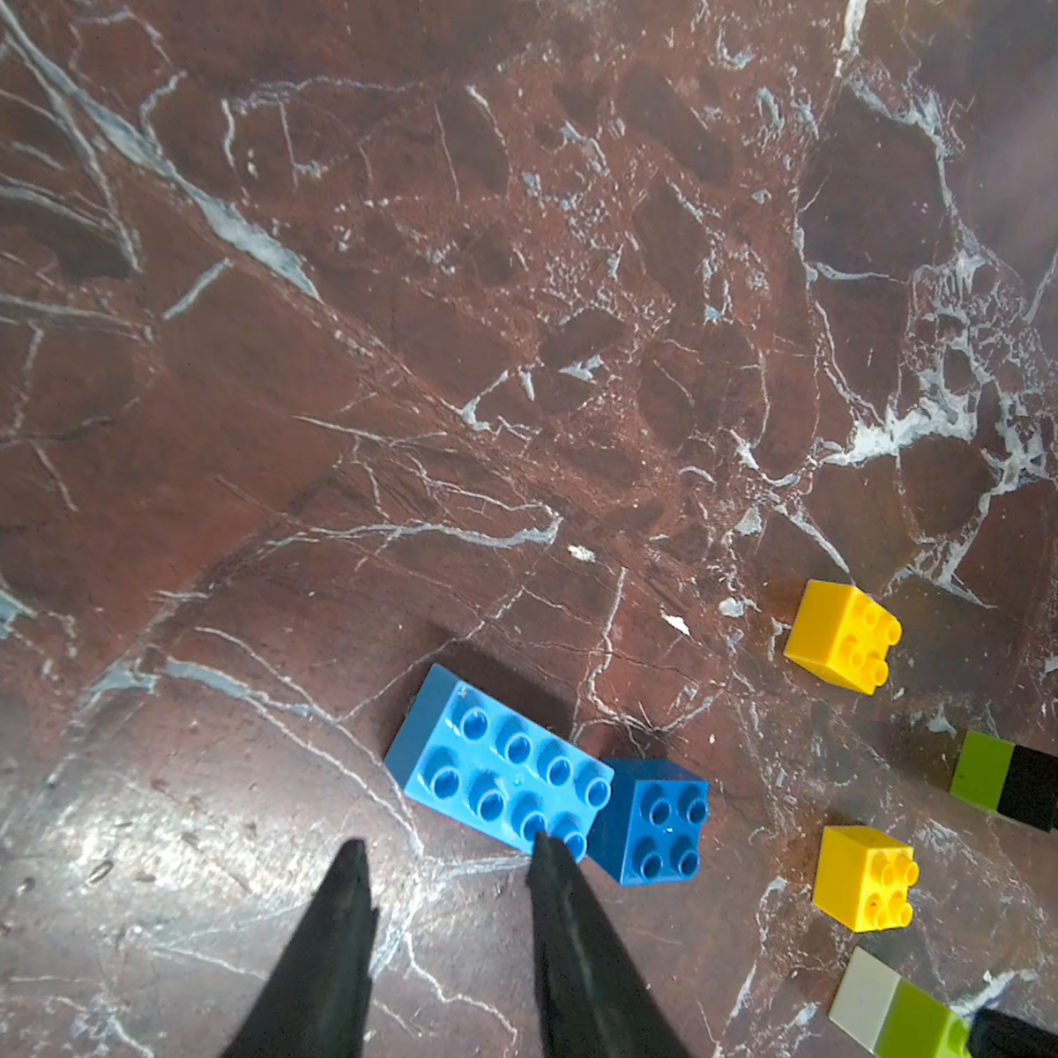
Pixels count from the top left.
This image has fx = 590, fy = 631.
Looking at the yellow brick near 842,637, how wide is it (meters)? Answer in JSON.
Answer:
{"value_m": 0.04}
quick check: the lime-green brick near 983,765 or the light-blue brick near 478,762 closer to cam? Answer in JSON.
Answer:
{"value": "light-blue brick"}
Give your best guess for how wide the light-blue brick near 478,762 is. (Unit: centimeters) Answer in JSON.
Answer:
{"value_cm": 3}
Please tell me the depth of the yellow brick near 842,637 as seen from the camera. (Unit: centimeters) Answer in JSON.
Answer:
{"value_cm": 23}
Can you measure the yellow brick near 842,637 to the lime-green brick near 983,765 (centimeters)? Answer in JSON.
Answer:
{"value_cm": 14}
